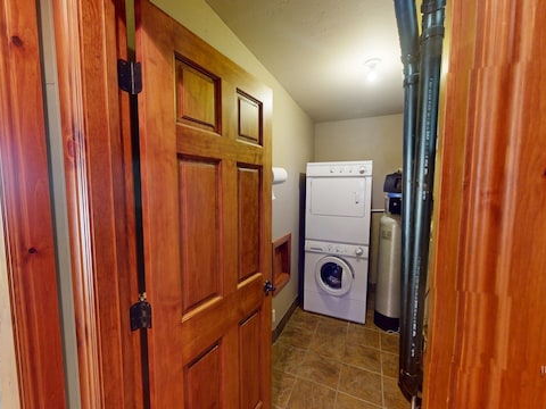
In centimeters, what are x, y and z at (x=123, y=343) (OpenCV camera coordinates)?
(-50, 46, 81)

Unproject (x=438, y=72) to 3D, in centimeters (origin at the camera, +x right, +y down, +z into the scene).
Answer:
(84, -68, 130)

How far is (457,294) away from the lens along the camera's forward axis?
11.0 inches

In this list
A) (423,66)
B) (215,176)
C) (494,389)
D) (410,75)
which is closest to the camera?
(494,389)

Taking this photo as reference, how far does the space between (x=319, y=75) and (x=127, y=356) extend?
7.42 feet

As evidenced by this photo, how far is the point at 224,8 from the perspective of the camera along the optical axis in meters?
1.36

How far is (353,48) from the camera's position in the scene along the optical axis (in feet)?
5.68

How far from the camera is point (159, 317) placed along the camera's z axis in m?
0.87

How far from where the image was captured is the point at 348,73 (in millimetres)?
2110

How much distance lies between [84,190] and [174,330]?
0.58 meters

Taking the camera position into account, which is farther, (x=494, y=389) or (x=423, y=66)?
(x=423, y=66)

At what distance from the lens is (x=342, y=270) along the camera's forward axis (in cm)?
280

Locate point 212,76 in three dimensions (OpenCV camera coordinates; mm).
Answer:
(-259, -540, 1039)

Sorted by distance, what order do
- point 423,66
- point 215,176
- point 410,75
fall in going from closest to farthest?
1. point 215,176
2. point 423,66
3. point 410,75

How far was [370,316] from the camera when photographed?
115 inches

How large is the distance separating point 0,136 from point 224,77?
777 millimetres

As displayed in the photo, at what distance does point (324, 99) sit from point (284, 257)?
177 centimetres

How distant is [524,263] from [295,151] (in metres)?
2.67

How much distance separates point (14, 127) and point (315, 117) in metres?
3.17

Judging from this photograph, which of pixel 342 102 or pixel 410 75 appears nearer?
pixel 410 75

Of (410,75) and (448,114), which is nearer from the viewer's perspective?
(448,114)

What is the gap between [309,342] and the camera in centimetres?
243

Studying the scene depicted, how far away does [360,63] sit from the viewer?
76.4 inches
